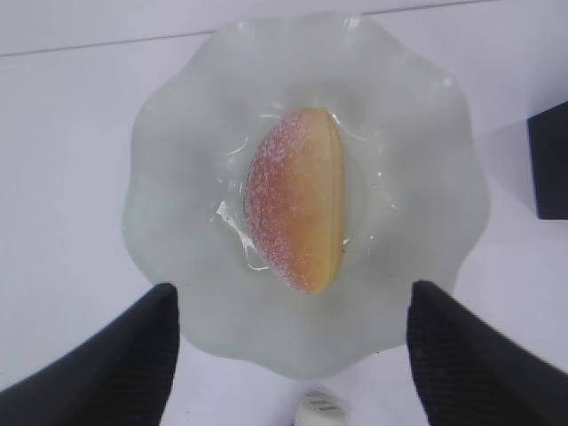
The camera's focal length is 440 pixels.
<question>Would you say the bread is less than 9.8 centimetres from the gripper's fingertips? Reply YES or NO.</question>
<answer>NO.</answer>
